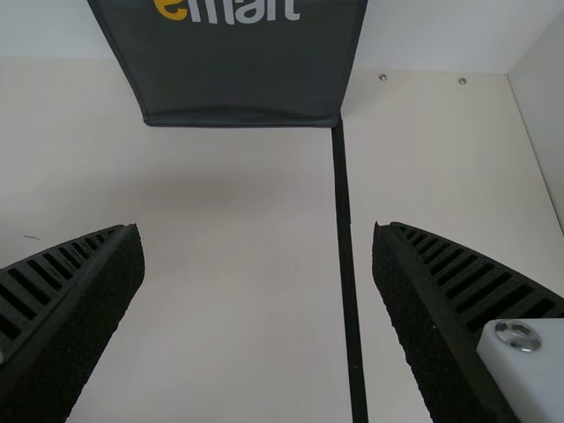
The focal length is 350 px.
### camera to the surface at [59, 21] distance pls
Report lengths in inches. No need to be exact. Digits only.
20

### Guess how far the surface at [194, 311] is from the lens. Report lengths in inches. No need to be exact. Digits only.
16

### Please tell me the depth of the surface at [66, 214] as seen from the camera. Report lengths in inches. No need to be exact. Digits only.
18

### Which is nearest the camera out of the surface at [204, 382] and the surface at [513, 213]?
surface at [204, 382]

### Estimate, in the real 3D scene, the distance from the surface at [458, 330] to the surface at [59, 21]. Report lengths in inches. No need to be exact. Digits only.
26

